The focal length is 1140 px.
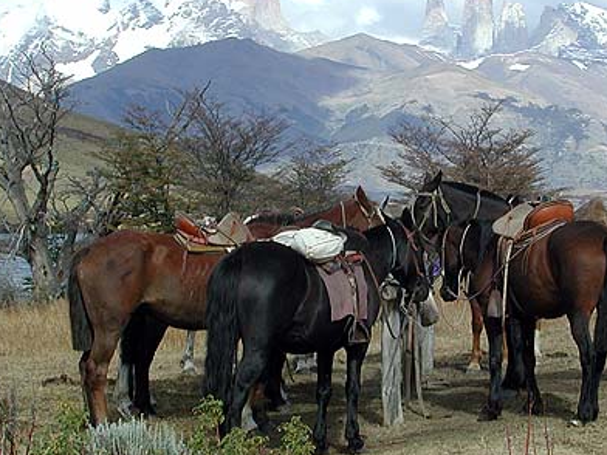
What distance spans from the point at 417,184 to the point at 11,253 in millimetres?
29045

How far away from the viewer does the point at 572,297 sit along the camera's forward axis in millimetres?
10127

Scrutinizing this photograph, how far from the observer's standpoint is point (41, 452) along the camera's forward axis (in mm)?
7492

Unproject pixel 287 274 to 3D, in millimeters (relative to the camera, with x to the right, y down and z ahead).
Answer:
(-130, 383, 9243)

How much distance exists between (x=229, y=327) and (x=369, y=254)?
1680 mm

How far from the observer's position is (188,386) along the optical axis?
1329 cm

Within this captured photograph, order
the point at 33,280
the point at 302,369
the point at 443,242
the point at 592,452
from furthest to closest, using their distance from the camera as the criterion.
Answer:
the point at 33,280, the point at 302,369, the point at 443,242, the point at 592,452

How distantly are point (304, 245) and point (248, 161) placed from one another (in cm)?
3638

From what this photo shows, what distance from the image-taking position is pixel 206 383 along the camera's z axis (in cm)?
916

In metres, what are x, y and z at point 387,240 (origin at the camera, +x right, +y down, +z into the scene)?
(0.77, 0.12, 10.37)

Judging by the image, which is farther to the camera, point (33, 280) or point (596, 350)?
point (33, 280)

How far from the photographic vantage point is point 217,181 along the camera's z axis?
4249 centimetres

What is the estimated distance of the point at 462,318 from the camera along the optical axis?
19.6 metres

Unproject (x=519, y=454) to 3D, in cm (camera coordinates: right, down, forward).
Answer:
(159, 167, 829)

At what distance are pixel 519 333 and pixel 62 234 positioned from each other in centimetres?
1962

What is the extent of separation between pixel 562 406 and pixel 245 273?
3.77 meters

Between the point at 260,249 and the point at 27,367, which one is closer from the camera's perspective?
the point at 260,249

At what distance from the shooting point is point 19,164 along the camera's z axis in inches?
1033

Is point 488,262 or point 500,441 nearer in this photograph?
point 500,441

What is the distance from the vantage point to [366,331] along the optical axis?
9.74 metres

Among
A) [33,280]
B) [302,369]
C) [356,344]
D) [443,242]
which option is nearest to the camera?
[356,344]

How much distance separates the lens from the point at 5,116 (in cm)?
2619

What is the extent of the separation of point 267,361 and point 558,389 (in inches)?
164
